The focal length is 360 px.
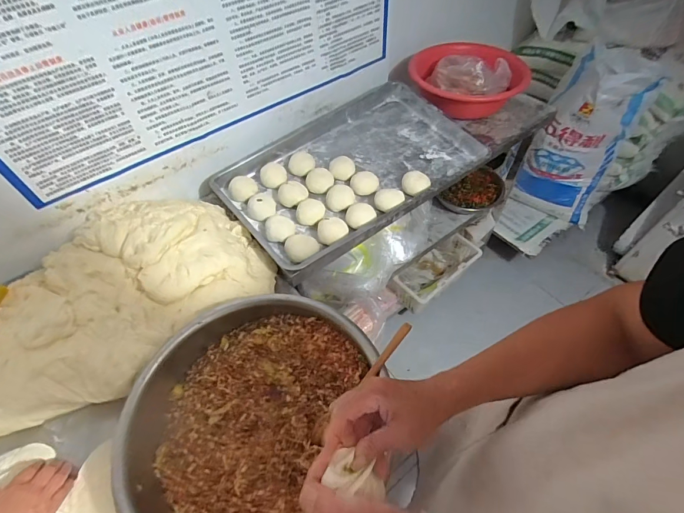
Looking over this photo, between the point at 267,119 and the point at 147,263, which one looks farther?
the point at 267,119

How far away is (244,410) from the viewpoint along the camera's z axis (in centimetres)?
58.7

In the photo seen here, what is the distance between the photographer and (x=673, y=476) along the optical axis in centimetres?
17.0

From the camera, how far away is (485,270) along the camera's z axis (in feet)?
5.977

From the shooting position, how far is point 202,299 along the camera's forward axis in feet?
2.290

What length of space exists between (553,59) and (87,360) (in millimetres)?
1987

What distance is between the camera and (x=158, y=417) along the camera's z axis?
0.587 metres

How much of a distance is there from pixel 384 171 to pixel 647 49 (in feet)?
4.316

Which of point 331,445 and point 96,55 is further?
point 96,55

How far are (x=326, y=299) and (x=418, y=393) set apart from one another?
73.0 centimetres

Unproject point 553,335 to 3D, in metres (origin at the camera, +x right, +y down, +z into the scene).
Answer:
(0.224, 0.083, 0.378)

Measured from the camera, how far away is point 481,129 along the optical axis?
1084mm

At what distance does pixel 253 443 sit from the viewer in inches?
21.23

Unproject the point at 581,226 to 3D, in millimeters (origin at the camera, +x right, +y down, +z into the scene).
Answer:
(1120, -139, 1665)

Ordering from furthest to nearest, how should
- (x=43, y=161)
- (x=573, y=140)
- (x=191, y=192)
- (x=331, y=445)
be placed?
(x=573, y=140) → (x=191, y=192) → (x=43, y=161) → (x=331, y=445)

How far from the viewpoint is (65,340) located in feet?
2.001

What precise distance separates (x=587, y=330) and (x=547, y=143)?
4.560 ft

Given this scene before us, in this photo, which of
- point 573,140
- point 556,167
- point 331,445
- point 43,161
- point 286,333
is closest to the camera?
point 331,445

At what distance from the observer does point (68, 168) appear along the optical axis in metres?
0.754

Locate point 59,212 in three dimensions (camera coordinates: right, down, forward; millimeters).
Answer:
(-627, -97, 793)

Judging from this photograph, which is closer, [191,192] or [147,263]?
[147,263]

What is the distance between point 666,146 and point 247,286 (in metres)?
2.014

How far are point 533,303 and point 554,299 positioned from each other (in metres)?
0.100
